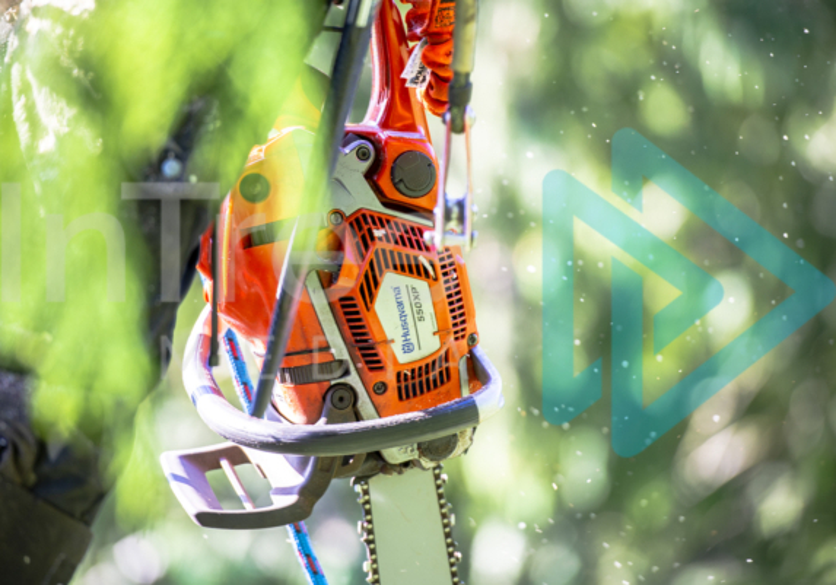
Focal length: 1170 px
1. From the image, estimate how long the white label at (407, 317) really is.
3.0 inches
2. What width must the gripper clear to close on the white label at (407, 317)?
1.8 inches
